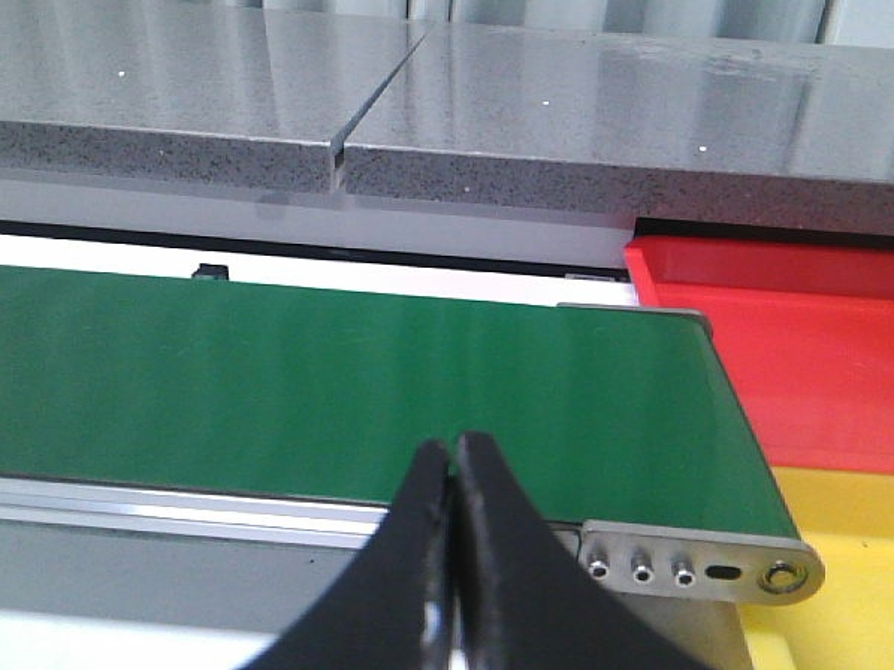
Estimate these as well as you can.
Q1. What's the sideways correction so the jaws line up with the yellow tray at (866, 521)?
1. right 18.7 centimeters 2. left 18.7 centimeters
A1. 1.

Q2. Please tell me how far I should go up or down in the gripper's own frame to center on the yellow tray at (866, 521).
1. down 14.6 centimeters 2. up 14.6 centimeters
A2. 1.

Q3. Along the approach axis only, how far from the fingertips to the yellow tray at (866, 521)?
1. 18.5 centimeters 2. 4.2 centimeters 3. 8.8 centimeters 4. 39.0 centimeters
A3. 1.

